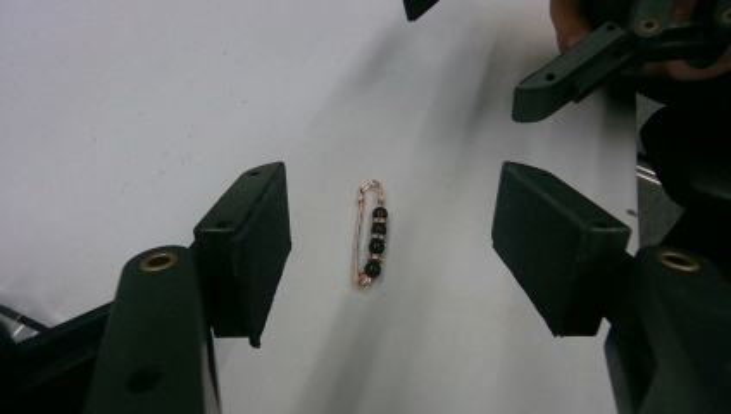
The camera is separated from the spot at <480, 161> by 8.4 inches.
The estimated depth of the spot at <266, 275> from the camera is 3.5 inches.
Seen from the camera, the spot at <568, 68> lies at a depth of 5.2 inches.
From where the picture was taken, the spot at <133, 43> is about 9.1 inches away.
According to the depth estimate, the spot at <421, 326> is 6.3 inches from the camera.
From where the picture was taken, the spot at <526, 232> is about 3.7 inches away.
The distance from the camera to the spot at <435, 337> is 6.3 inches.
